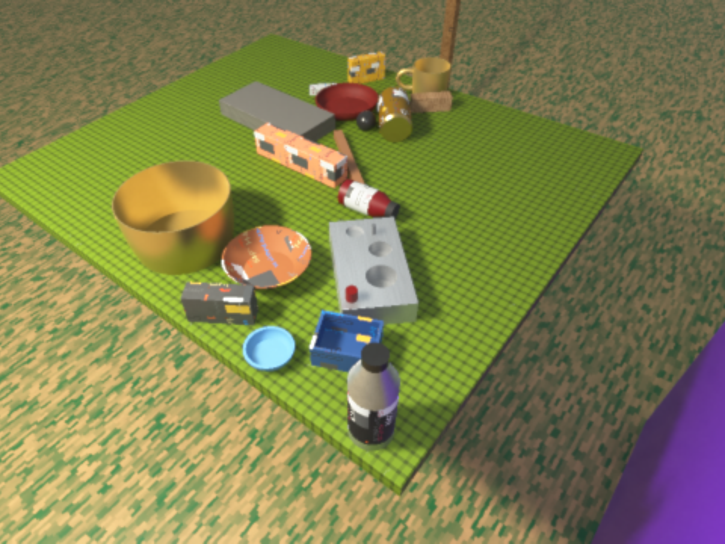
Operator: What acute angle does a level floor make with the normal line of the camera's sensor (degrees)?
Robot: 46°
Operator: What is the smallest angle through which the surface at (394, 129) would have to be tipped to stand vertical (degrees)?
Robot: 0°
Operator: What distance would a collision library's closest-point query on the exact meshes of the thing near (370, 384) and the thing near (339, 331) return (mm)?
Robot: 47 mm
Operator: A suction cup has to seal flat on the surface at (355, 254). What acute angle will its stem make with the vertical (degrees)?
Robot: 0°
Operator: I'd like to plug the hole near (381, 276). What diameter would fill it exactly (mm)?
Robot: 47 mm
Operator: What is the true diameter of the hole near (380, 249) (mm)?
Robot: 36 mm
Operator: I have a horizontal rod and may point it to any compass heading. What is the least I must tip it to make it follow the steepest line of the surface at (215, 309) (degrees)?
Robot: 90°
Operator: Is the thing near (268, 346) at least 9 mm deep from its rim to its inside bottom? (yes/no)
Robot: Yes
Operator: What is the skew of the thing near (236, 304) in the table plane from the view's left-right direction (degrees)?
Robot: 3°
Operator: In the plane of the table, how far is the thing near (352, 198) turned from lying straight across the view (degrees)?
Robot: 33°
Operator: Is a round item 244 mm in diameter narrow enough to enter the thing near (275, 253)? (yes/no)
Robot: No
